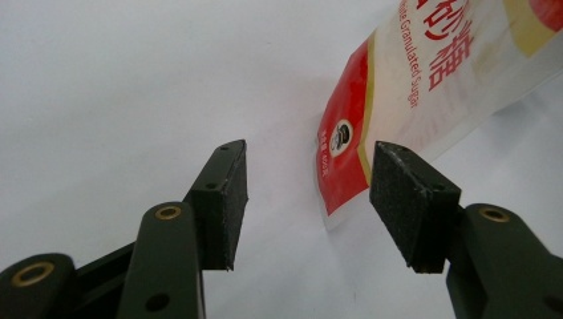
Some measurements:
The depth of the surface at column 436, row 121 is 108 mm.
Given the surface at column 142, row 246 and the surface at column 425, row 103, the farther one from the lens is the surface at column 425, row 103.
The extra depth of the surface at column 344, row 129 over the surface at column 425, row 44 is 36 mm.
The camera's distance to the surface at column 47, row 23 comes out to 194 mm.
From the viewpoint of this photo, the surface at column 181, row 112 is 190 mm away.
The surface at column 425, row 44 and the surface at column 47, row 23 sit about 236 mm from each other.
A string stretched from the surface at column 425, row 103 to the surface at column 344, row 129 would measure 50 mm.
